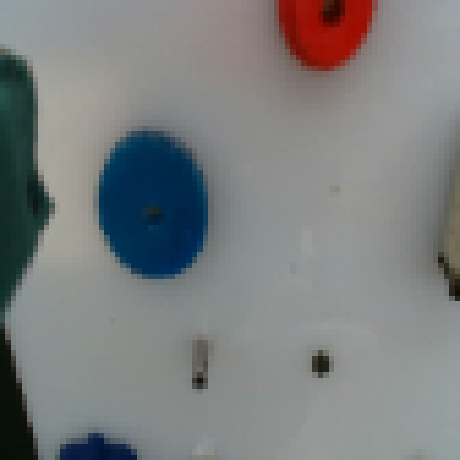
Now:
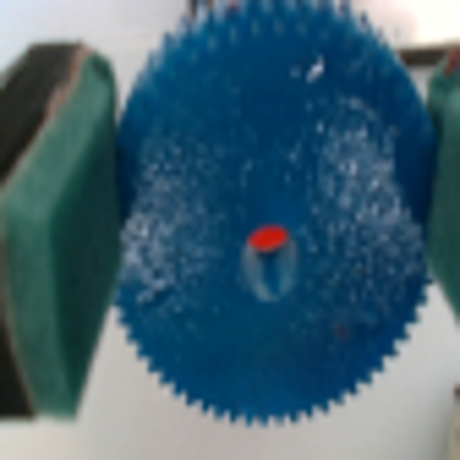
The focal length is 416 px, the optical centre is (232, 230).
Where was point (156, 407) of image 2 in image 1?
out of view
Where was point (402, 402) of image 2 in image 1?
out of view
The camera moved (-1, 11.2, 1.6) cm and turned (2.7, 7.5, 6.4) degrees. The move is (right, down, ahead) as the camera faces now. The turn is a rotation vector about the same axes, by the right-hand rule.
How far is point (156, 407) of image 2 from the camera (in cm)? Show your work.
Same point in image 1: out of view, so can't triangulate
Depth ≈ 37.0 cm
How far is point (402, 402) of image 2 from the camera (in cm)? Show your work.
Same point in image 1: out of view, so can't triangulate
Depth ≈ 36.1 cm
